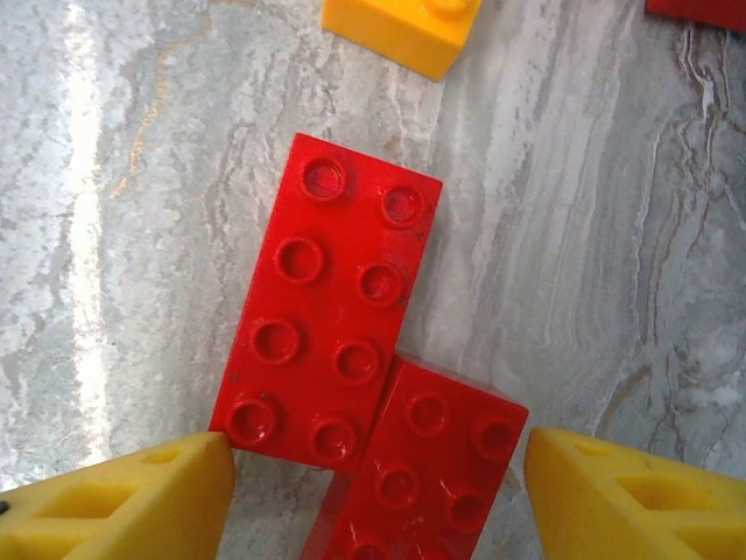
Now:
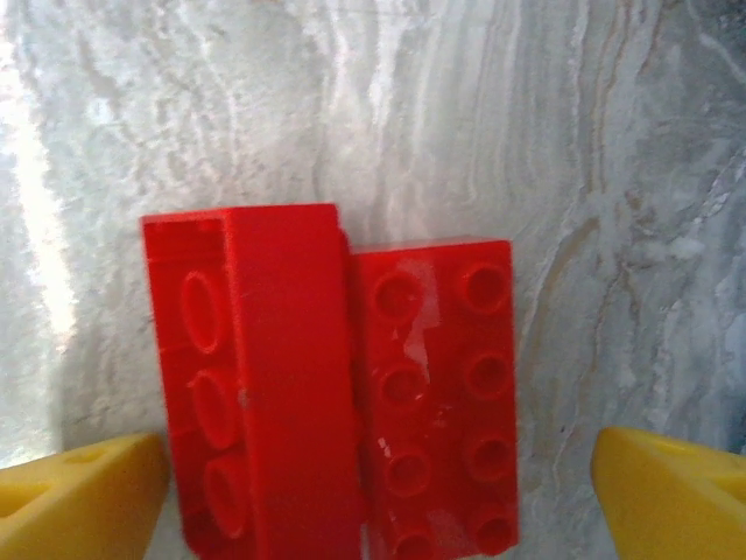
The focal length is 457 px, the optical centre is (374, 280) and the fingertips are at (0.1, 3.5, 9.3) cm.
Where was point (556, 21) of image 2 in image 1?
[623, 206]
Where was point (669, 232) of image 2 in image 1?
[712, 382]
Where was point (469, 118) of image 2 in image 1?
[549, 279]
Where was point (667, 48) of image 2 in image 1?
[713, 231]
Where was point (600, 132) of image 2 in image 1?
[655, 295]
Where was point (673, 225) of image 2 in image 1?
[715, 376]
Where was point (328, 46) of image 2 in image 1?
[444, 218]
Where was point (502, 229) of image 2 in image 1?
[570, 370]
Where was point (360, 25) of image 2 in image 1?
[471, 203]
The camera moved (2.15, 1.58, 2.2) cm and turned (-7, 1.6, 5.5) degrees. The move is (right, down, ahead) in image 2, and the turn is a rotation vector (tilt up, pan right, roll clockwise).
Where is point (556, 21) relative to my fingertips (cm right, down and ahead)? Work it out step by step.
In image 1: (623, 206)
Lens distortion: small
Corrected for the turn = (623, 206) rotated by (7, -1.6, -5.5) degrees = (603, 125)
Parallax in y = 125 - 21 = 104 px
Pixels from centre = 125 - 280 = -155 px
Depth = (focal length * move down - pixels from centre * move ahead) / parallax = (457 * 1.58 - (-155) * 2.2) / 104 = (722.06 - (-341)) / 104 = 1063.06 / 104 = 10.2 cm
Right of the camera = (x - centre x) * depth / focal length = (556 - 374) * 10.2 / 457 = 4.1 cm
Down from the camera = (y - centre y) * depth / focal length = (21 - 280) * 10.2 / 457 = -5.8 cm
From the fingertips = (right, down, depth) - fingertips = (4.1, -5.8, 10.2) - (0.1, 3.5, 9.3) = (4.0, -9.3, 0.9) cm
Between the fingers? no
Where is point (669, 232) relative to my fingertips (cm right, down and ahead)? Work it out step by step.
In image 1: (712, 382)
Lens distortion: small
Corrected for the turn = (712, 382) rotated by (7, -1.6, -5.5) degrees = (693, 292)
Parallax in y = 292 - 232 = 60 px
Pixels from centre = 292 - 280 = 12 px
Depth = (focal length * move down - pixels from centre * move ahead) / parallax = (457 * 1.58 - 12 * 2.2) / 60 = (722.06 - 26.4) / 60 = 695.66 / 60 = 11.6 cm
Right of the camera = (x - centre x) * depth / focal length = (669 - 374) * 11.6 / 457 = 7.5 cm
Down from the camera = (y - centre y) * depth / focal length = (232 - 280) * 11.6 / 457 = -1.2 cm
From the fingertips = (right, down, depth) - fingertips = (7.5, -1.2, 11.6) - (0.1, 3.5, 9.3) = (7.4, -4.7, 2.3) cm
Between the fingers? no
